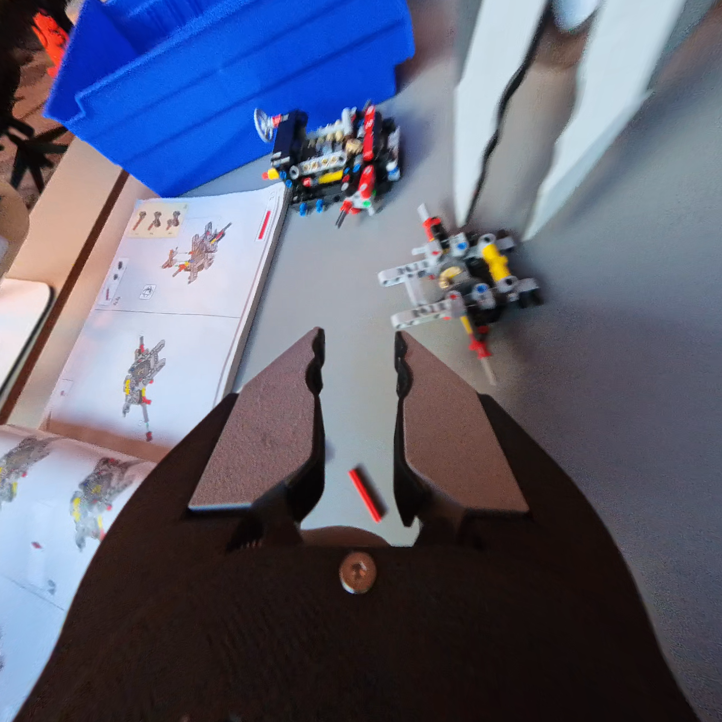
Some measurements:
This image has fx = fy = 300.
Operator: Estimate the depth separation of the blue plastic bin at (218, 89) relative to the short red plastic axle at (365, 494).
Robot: approximately 74 millimetres
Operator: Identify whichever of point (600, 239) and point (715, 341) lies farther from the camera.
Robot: point (600, 239)
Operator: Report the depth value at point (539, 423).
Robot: approximately 164 millimetres
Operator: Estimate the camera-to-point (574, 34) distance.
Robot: approximately 161 millimetres
